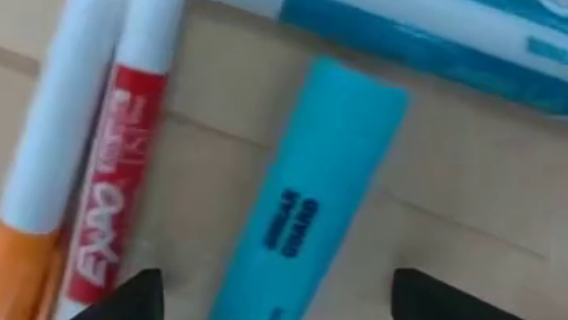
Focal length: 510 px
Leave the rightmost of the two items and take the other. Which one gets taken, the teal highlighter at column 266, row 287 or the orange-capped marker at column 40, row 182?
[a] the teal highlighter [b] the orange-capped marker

b

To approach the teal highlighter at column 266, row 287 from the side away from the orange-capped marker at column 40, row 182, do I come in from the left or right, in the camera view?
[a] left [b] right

b

